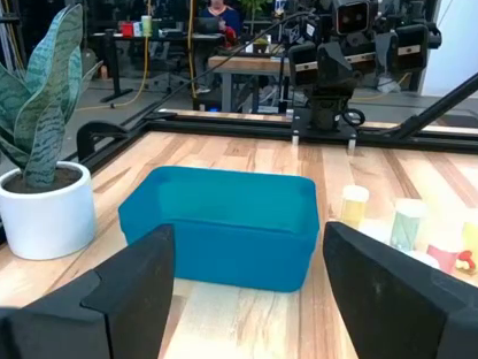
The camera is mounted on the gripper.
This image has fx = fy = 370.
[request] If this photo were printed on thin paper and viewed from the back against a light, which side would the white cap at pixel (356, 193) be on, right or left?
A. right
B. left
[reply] B
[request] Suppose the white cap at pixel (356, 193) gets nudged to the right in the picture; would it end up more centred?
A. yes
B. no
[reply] B
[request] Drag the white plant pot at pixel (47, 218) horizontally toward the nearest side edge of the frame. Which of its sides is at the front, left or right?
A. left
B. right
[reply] A
